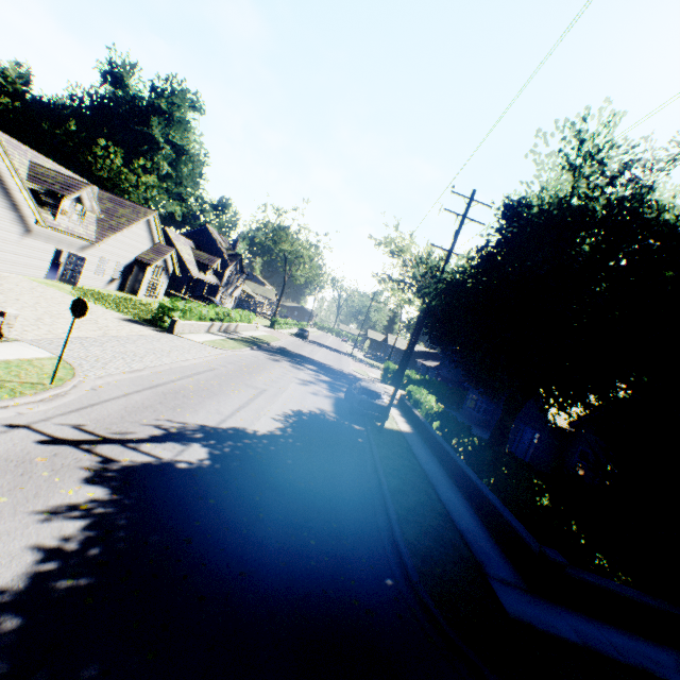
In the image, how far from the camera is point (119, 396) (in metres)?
9.58

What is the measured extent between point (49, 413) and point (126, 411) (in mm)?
1650

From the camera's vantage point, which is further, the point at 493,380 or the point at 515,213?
the point at 515,213

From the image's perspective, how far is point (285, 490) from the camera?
8086 millimetres

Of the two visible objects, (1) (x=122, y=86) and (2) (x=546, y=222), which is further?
(1) (x=122, y=86)

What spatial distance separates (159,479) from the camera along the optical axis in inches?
264

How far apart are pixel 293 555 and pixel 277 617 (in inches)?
52.2

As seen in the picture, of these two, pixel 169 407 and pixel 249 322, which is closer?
pixel 169 407

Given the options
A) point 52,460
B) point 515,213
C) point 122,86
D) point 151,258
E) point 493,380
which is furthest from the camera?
point 122,86

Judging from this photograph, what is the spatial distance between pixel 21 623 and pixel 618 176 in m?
16.7

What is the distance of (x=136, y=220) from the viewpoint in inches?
1120

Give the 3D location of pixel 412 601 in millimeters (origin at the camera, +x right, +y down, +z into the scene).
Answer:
(1287, 4631, 6012)

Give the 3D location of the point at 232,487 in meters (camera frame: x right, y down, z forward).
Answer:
(-2.34, 3.19, 7.38)

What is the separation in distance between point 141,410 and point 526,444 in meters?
24.5

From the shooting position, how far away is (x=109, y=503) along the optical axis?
560cm

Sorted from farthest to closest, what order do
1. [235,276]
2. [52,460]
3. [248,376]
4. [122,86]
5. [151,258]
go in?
1. [122,86]
2. [235,276]
3. [151,258]
4. [248,376]
5. [52,460]

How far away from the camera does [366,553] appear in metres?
6.90

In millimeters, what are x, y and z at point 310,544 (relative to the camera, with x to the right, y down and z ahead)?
(-559, 3915, 6508)

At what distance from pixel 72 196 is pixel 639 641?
104 ft

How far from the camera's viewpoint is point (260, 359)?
23625 mm

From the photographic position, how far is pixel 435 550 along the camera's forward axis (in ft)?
25.5

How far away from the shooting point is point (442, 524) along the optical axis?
9219mm

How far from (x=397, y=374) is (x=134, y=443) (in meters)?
33.3
